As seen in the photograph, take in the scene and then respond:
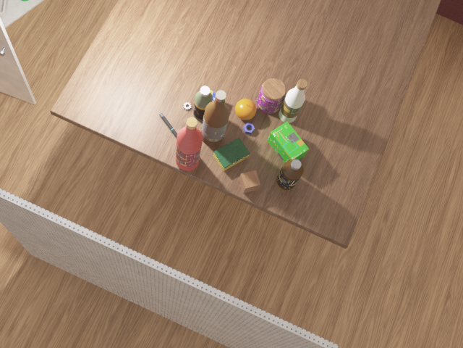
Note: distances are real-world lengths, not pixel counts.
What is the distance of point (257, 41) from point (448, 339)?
1.49m

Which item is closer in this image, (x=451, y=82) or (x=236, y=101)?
(x=236, y=101)

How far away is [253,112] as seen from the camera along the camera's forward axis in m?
2.03

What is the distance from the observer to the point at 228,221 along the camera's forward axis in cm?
268.8

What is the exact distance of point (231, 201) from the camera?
2.72m

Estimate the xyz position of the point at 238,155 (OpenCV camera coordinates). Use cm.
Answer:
(2.2, -5.9, 199.7)

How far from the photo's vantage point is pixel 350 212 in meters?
2.01

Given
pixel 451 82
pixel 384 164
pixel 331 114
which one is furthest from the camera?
pixel 451 82

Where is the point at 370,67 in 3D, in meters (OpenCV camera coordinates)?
(0.490, -0.375, 2.197)

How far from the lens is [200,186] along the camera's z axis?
8.941ft

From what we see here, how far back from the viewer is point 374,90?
85.41 inches

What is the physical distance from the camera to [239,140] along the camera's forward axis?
2015mm

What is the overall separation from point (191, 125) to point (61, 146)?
3.863 ft

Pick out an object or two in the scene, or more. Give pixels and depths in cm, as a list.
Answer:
- sponge (231, 154): 199.6 cm

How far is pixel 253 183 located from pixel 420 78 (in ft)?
4.78

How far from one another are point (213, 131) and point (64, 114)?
1.642 feet

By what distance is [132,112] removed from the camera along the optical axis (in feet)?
6.70

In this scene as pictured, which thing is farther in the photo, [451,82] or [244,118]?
[451,82]
